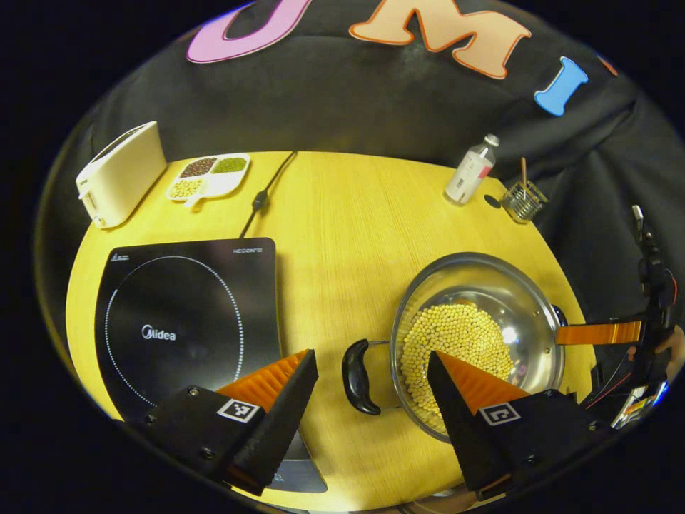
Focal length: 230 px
Quick one: point <296, 170> or point <332, 365>, which is farther out from the camera?
1) point <332, 365>
2) point <296, 170>
2
Which of point <322, 306> and point <429, 205> is at the greater distance from the camera?
1) point <429, 205>
2) point <322, 306>
1
Could you work out the distance between point <429, 205> and point <387, 167>?
1) 3 inches
2) 6 inches
3) 10 inches
2
What's the distance to point <451, 194> from the camera position?
1) 29 inches
2) 16 inches
3) 51 inches
2
What is the distance between the camera and point <387, 167>?
1) 11 inches
2) 33 inches
3) 19 inches
3
please estimate depth for point <396, 397>
1) 2 inches
2) 5 inches
3) 8 inches
4) 3 inches
3
